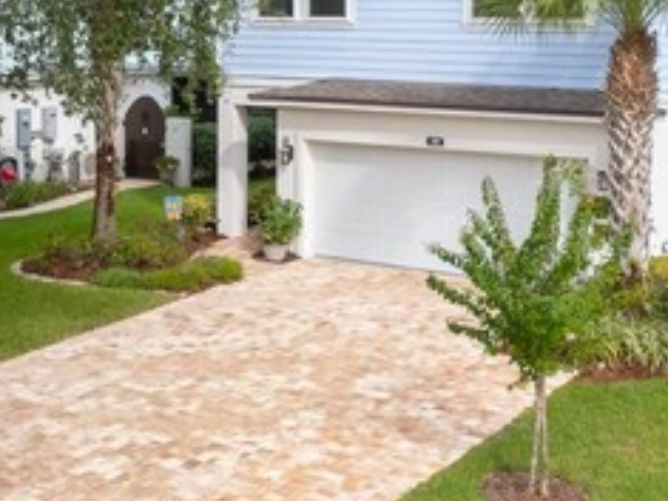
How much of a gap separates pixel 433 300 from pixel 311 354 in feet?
10.5

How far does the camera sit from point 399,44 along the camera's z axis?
19.1 meters

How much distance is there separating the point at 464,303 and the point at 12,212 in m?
17.0

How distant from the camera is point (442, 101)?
17555mm

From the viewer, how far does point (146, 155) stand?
28605 millimetres

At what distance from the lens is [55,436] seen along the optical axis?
37.2 feet

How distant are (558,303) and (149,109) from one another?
67.1ft

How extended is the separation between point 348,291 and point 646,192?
4450 millimetres

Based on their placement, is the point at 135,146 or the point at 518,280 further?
the point at 135,146

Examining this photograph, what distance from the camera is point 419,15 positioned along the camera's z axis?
18.8 meters

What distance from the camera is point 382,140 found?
1857 cm

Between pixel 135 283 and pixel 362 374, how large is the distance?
5.33 metres

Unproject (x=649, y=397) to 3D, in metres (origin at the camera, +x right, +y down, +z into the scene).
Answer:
(3.09, 1.44, 12.48)

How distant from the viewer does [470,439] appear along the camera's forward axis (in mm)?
11383

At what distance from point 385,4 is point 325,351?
6995mm

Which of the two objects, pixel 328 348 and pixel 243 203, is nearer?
pixel 328 348

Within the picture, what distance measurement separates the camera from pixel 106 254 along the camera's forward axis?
18.7m

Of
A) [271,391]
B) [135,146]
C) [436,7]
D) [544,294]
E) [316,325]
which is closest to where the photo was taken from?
[544,294]

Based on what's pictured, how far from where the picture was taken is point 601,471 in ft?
34.4

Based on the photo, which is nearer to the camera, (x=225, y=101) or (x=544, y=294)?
(x=544, y=294)

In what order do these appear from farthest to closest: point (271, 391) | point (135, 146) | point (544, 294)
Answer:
point (135, 146), point (271, 391), point (544, 294)

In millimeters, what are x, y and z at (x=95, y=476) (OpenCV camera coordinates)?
(-2053, 1939, 10305)

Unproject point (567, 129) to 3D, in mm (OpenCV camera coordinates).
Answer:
(3166, -1669, 17044)
